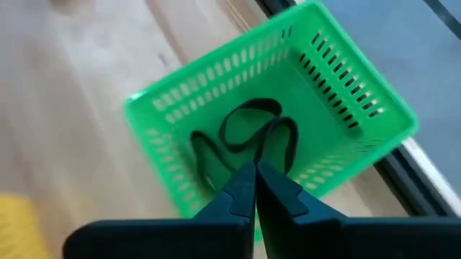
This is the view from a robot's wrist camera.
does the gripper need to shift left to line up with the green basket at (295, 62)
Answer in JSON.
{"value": false}
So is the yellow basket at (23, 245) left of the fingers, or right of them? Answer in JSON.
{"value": "left"}
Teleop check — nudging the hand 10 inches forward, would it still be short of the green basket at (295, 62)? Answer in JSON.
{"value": false}
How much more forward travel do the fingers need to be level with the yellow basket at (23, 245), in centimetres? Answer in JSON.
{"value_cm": 2.0}
